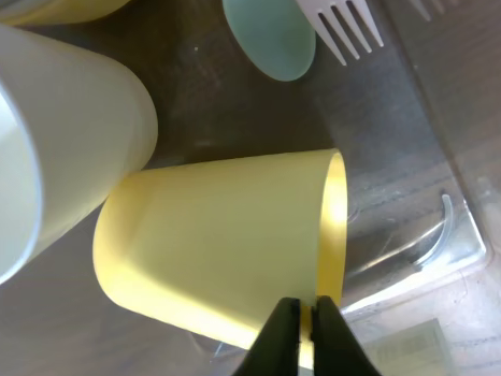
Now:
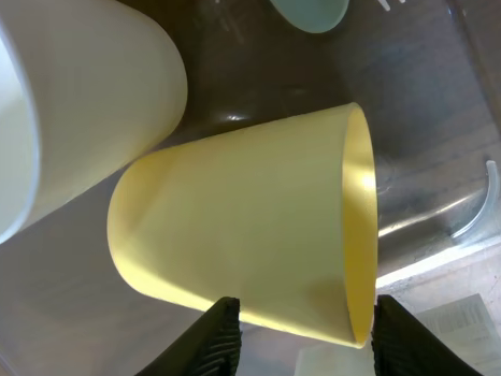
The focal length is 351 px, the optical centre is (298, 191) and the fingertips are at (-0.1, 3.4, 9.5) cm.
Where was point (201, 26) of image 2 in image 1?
[180, 70]
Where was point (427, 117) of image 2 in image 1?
[388, 154]
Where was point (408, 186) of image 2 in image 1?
[372, 217]
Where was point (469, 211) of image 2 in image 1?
[428, 240]
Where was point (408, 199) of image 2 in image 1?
[372, 229]
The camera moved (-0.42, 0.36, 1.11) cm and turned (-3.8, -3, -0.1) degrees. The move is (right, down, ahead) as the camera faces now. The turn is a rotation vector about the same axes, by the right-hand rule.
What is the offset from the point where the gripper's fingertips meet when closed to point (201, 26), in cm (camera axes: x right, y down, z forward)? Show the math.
In image 1: (180, 70)
Lens distortion: small
Corrected for the turn = (180, 70) rotated by (3.8, 3, 0.1) degrees = (198, 45)
Disparity in y = 45 - 26 = 19 px
Pixels from centre = 45 - 191 = -146 px
Depth = (focal length × move down - pixels from centre × move ahead) / disparity = (351 × 0.36 - (-146) × 1.11) / 19 = (126.36 - (-162.06)) / 19 = 288.42 / 19 = 15.2 cm
Right of the camera = (x - centre x) × depth / focal length = (201 - 298) × 15.2 / 351 = -4.2 cm
Down from the camera = (y - centre y) × depth / focal length = (26 - 191) × 15.2 / 351 = -7.1 cm
From the fingertips = (right, down, depth) - fingertips = (-4.2, -7.1, 15.2) - (-0.1, 3.4, 9.5) = (-4.1, -10.5, 5.7) cm
Between the fingers? no
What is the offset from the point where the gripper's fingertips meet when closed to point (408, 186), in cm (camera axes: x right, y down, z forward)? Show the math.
In image 1: (372, 217)
Lens distortion: small
Corrected for the turn = (372, 217) rotated by (3.8, 3, 0.1) degrees = (391, 194)
Disparity in x = 391 - 408 = -17 px
Pixels from centre = 391 - 298 = 93 px
Depth = (focal length × move right - pixels from centre × move ahead) / disparity = (351 × (-0.42) - 93 × 1.11) / (-17) = (-147.42 - 103.23) / (-17) = -250.65 / (-17) = 14.7 cm
Right of the camera = (x - centre x) × depth / focal length = (408 - 298) × 14.7 / 351 = 4.6 cm
Down from the camera = (y - centre y) × depth / focal length = (186 - 191) × 14.7 / 351 = -0.2 cm
From the fingertips = (right, down, depth) - fingertips = (4.6, -0.2, 14.7) - (-0.1, 3.4, 9.5) = (4.7, -3.6, 5.2) cm
Between the fingers? no
